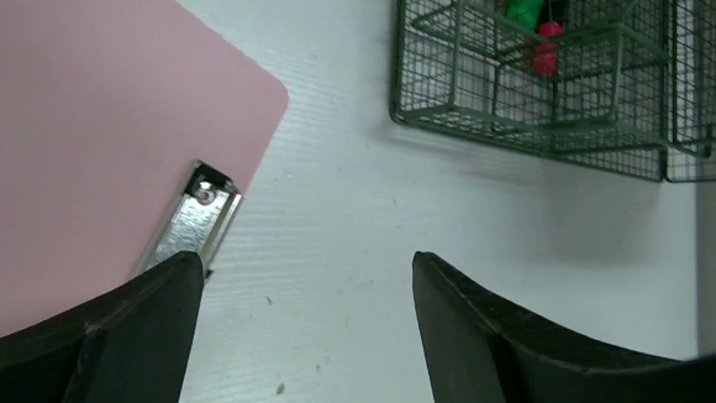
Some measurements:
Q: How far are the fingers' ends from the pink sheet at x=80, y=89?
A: 0.125 metres
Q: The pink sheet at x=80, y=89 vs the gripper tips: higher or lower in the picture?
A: higher
